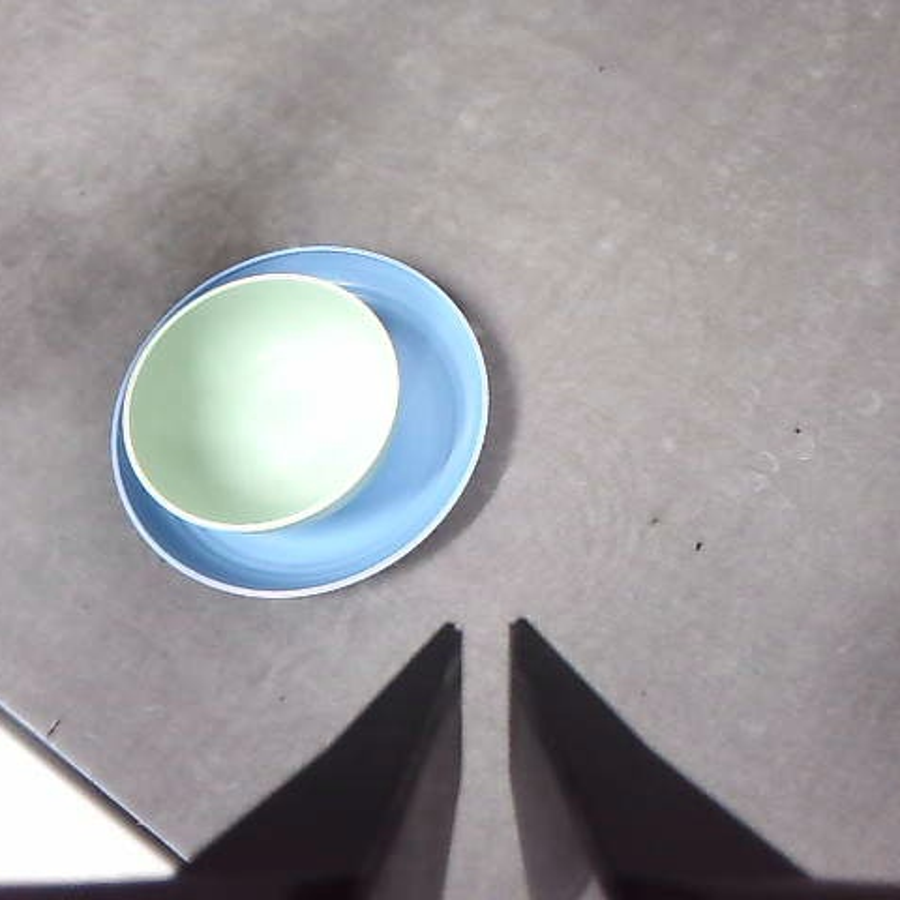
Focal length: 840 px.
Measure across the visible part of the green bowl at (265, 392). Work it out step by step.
Actual span ≈ 13.3 cm
Opposite edges: (124, 402), (396, 402)
Span in pixels = 396 - 124 = 272 px
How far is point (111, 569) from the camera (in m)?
0.448
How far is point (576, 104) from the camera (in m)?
0.533
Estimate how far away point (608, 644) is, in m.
0.409
